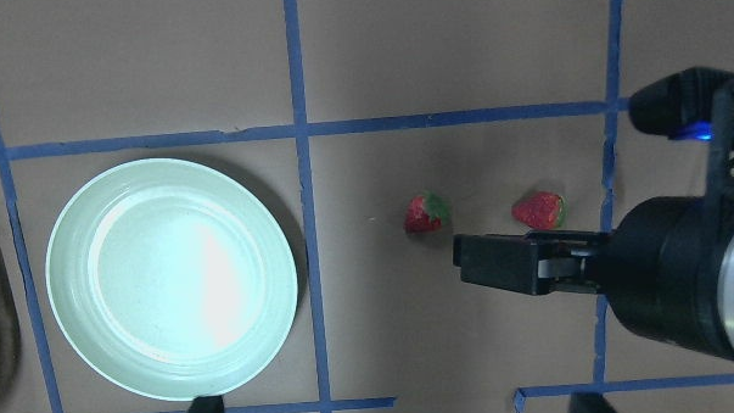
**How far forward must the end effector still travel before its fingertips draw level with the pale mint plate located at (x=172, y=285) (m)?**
0.302 meters

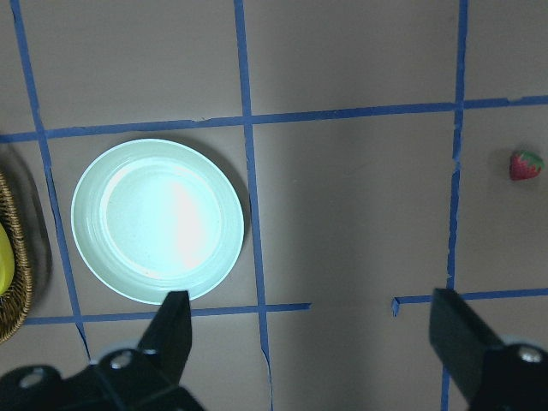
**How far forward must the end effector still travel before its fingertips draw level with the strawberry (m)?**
0.297 meters

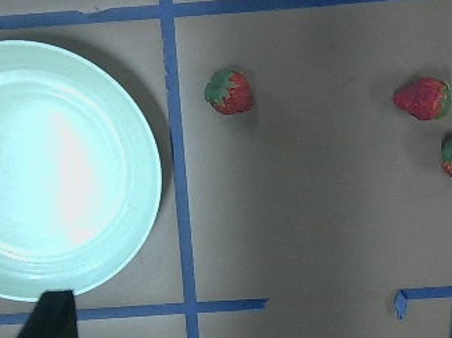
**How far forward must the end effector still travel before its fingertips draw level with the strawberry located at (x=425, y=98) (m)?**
0.290 meters

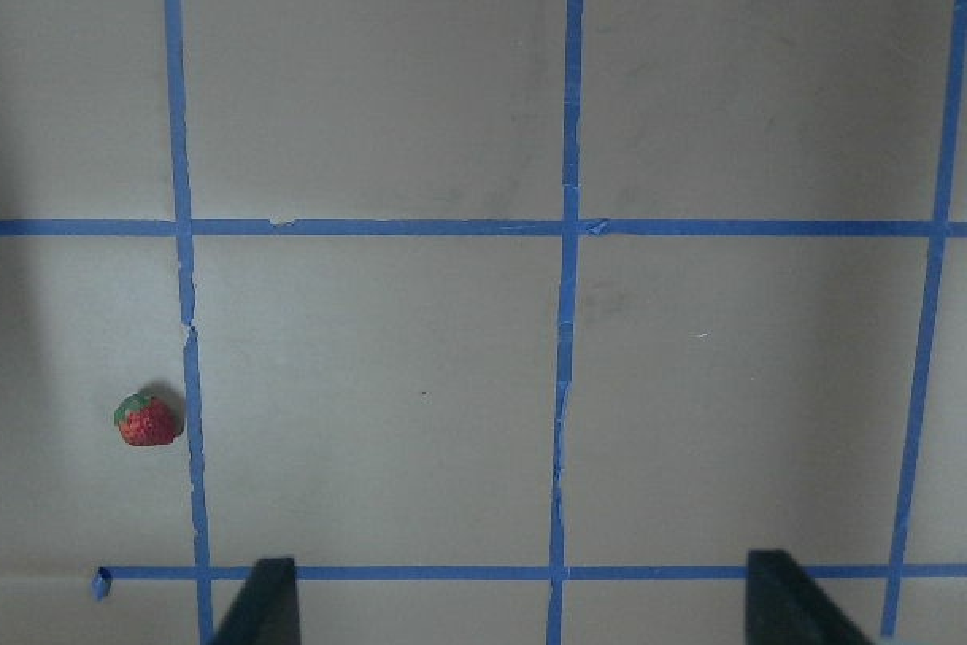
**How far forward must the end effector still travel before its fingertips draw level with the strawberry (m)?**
0.293 meters

